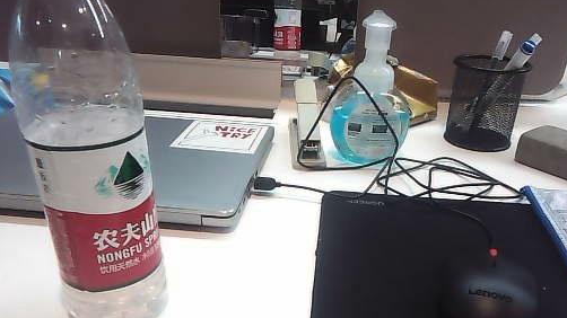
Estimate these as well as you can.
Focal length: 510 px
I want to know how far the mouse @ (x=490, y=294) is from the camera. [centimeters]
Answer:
Somewhere near 33.0 centimeters.
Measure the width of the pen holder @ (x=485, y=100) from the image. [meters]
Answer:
Roughly 0.079 meters.
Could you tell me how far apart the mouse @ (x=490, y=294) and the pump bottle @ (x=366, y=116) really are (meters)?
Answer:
0.284 meters
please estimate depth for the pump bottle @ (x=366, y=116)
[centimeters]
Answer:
That's 55.6 centimeters.
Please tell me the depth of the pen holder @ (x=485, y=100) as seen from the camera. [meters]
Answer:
I'd estimate 0.618 meters.
